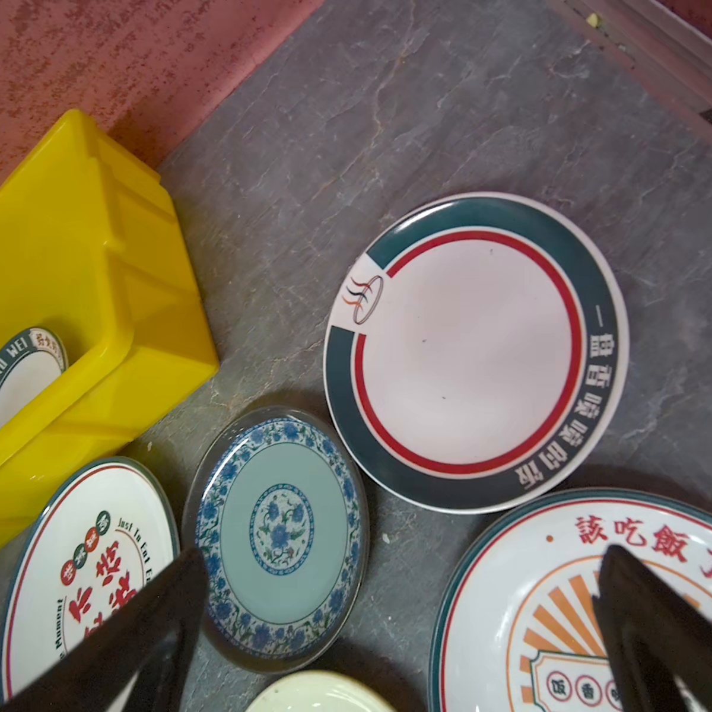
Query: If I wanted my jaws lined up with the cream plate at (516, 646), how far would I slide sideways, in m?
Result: Right 0.06 m
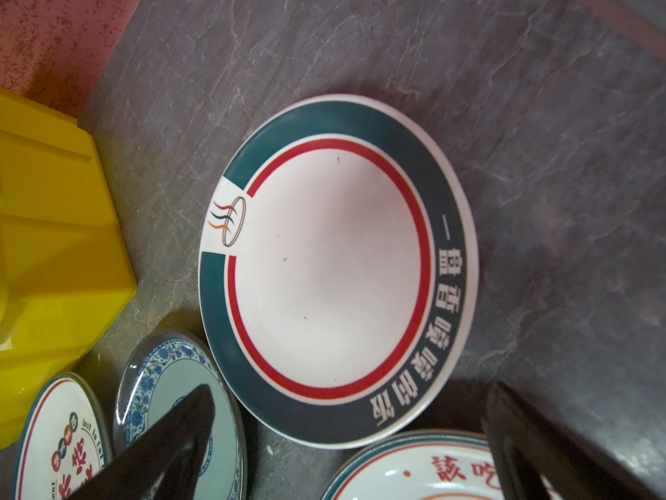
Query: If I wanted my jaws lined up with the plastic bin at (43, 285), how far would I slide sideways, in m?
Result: Left 0.22 m
